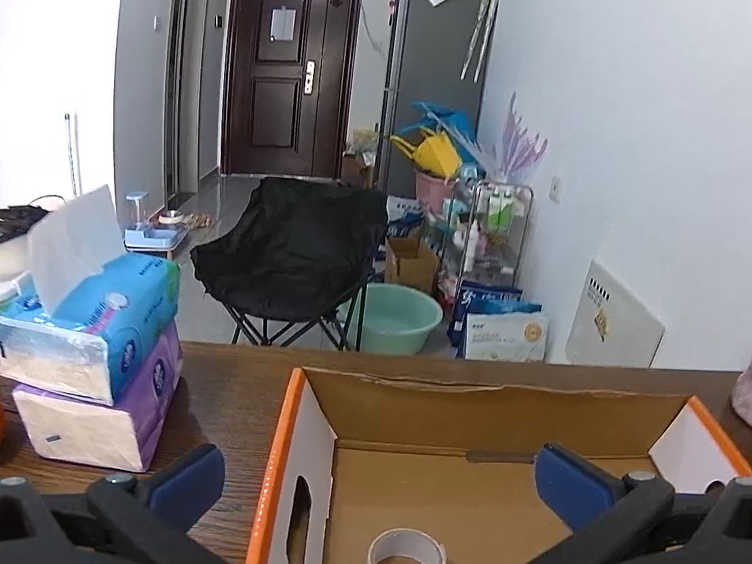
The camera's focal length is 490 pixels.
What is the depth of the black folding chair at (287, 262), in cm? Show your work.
Physical span ≈ 55.2 cm
Endpoints: (190, 253), (372, 270)
Apparent span = √((372 − 190)² + (270 − 253)²) = 183 px
Distance = focal length × physical span ÷ apparent span = 490 × 55.2 ÷ 183 = 147.8 cm
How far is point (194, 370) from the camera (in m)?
0.434
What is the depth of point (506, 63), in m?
2.200
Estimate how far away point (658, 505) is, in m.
0.079
